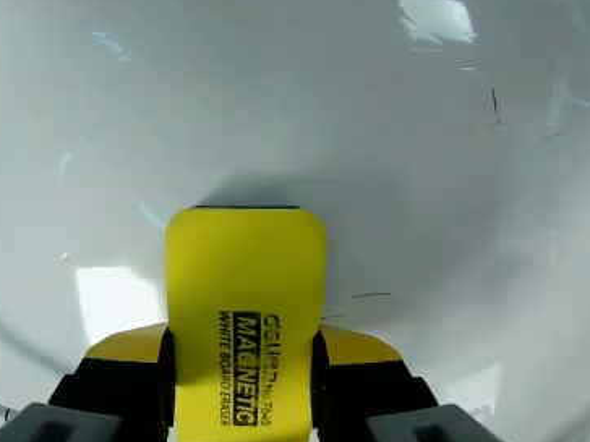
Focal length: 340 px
Operator: Camera distance of the eraser located at <245, 335>? Answer in centimetres. Round it.
Robot: Approx. 9 cm
Operator: Camera distance of pixel <243, 42>? Answer in centimetres. Round it.
Robot: Approx. 12 cm
Operator: Camera distance of pixel <265, 348>? Answer in centimetres. Round it.
Robot: Approx. 10 cm
Operator: Camera distance of pixel <393, 185>? Answer in centimetres. Round it.
Robot: Approx. 13 cm
Operator: Camera distance of pixel <350, 10>? Answer in centimetres. Round it.
Robot: Approx. 13 cm
